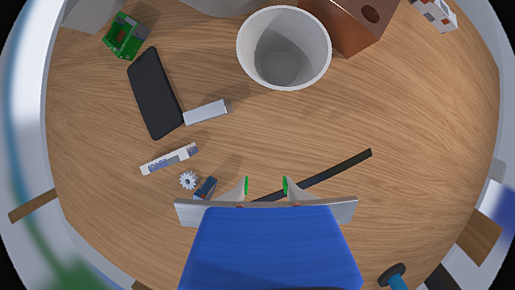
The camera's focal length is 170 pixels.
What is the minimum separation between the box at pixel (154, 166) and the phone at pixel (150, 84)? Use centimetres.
2.4
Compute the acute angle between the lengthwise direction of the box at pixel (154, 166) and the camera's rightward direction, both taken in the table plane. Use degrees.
21
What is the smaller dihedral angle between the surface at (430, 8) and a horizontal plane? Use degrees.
90
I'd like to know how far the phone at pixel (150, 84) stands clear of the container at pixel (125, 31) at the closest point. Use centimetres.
0.8
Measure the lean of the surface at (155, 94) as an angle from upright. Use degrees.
90
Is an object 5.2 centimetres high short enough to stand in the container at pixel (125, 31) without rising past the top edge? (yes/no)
No
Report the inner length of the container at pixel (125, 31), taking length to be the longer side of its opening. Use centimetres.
6.8
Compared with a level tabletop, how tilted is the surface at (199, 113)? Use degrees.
0
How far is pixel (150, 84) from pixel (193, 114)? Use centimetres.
10.4
